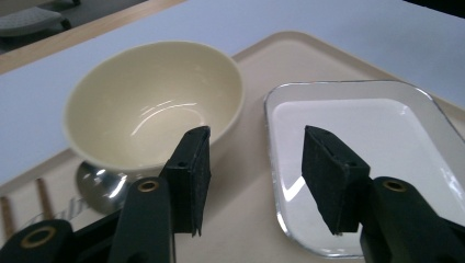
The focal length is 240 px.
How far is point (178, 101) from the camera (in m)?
0.233
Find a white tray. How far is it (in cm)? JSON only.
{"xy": [382, 115], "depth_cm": 22.9}
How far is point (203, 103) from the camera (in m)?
0.226
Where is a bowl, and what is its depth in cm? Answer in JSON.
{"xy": [163, 90], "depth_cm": 22.0}
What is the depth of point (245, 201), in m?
0.181
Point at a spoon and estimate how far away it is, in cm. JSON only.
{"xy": [103, 184], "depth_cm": 17.5}
